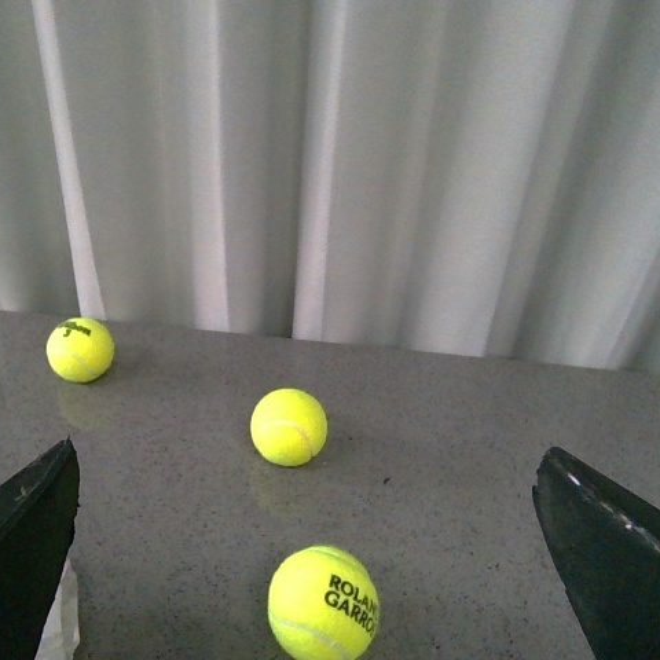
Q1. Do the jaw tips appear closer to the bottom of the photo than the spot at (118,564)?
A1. No.

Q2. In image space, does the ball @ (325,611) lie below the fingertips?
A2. Yes.

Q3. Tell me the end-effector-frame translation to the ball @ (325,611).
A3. 31 mm to the right; 212 mm down; 109 mm forward.

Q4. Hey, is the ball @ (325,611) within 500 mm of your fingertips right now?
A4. Yes.

